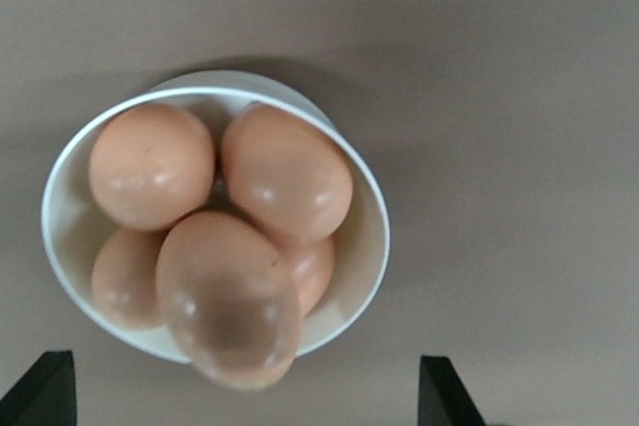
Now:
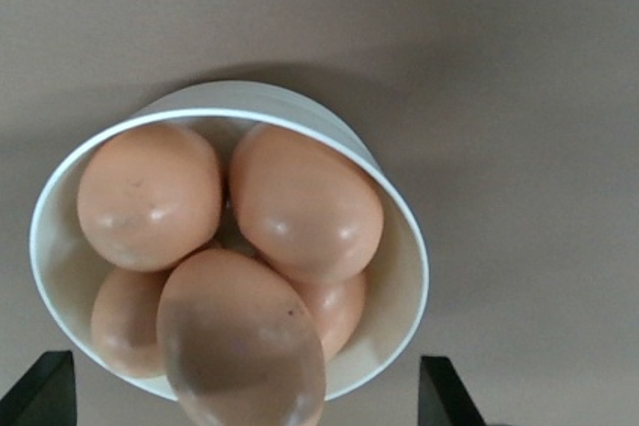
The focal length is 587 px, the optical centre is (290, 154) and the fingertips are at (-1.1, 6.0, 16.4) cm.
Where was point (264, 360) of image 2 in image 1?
[249, 304]
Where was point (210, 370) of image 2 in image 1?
[203, 313]
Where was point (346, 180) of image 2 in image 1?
[323, 153]
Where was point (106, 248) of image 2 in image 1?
[115, 208]
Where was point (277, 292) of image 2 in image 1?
[261, 248]
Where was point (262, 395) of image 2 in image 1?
[247, 334]
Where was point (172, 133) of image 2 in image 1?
[174, 112]
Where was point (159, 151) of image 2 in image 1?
[163, 125]
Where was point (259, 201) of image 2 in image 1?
[248, 170]
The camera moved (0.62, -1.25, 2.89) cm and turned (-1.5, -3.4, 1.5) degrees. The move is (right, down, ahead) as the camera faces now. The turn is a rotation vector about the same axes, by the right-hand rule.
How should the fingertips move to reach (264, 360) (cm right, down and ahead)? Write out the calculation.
Match in image 1: (249, 304)
Lens distortion: small
Corrected for the turn = (249, 304) rotated by (1.5, 3.4, -1.5) degrees = (288, 288)
Parallax in y = 288 - 360 = -72 px
Pixels from centre = 288 - 154 = 134 px
Depth = (focal length * move down - pixels from centre * move ahead) / parallax = (587 * (-1.25) - 134 * 2.89) / (-72) = (-733.75 - 387.26) / (-72) = -1121.01 / (-72) = 15.6 cm
Right of the camera = (x - centre x) * depth / focal length = (264 - 290) * 15.6 / 587 = -0.7 cm
Down from the camera = (y - centre y) * depth / focal length = (360 - 154) * 15.6 / 587 = 5.5 cm
From the fingertips = (right, down, depth) - fingertips = (-0.7, 5.5, 15.6) - (-1.1, 6.0, 16.4) = (0.4, -0.5, -0.8) cm
Would closing now pinch that exact spot? yes
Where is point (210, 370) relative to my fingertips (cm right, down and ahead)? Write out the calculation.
Match in image 1: (203, 313)
Lens distortion: small
Corrected for the turn = (203, 313) rotated by (1.5, 3.4, -1.5) degrees = (243, 297)
Parallax in y = 297 - 370 = -73 px
Pixels from centre = 297 - 154 = 143 px
Depth = (focal length * move down - pixels from centre * move ahead) / parallax = (587 * (-1.25) - 143 * 2.89) / (-73) = (-733.75 - 413.27) / (-73) = -1147.02 / (-73) = 15.7 cm
Right of the camera = (x - centre x) * depth / focal length = (210 - 290) * 15.7 / 587 = -2.1 cm
Down from the camera = (y - centre y) * depth / focal length = (370 - 154) * 15.7 / 587 = 5.8 cm
From the fingertips = (right, down, depth) - fingertips = (-2.1, 5.8, 15.7) - (-1.1, 6.0, 16.4) = (-1.0, -0.2, -0.7) cm
Would closing now pinch that exact spot? yes
